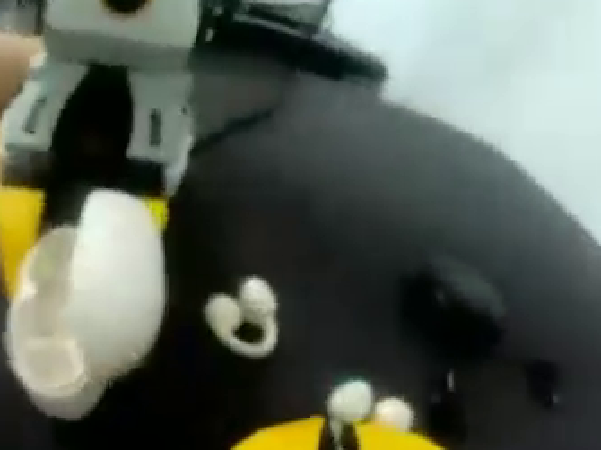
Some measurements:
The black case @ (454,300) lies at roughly 17.4 cm from the camera.
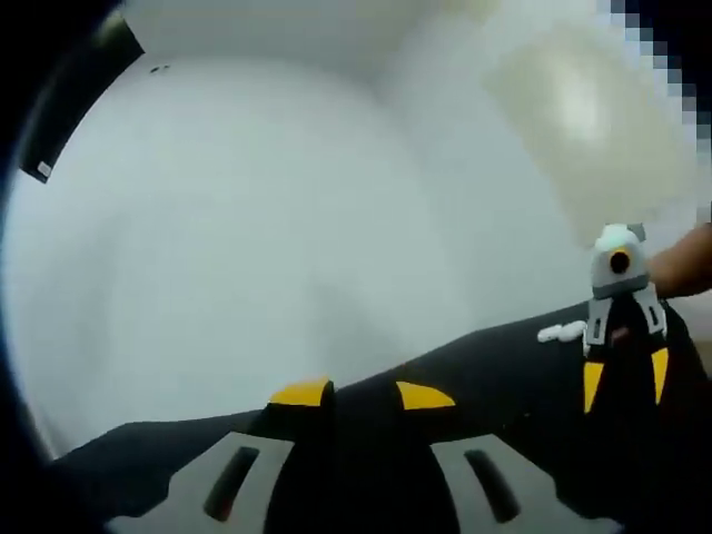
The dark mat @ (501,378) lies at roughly 28.4 cm from the camera.
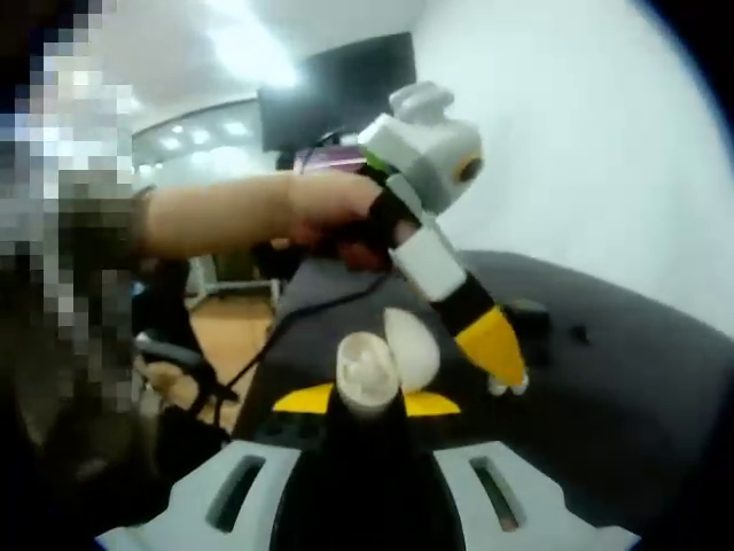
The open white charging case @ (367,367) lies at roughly 9.9 cm from the camera.
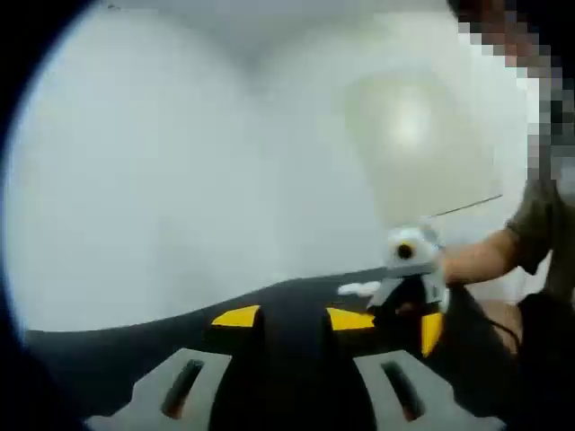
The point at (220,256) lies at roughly 64.5 cm from the camera.
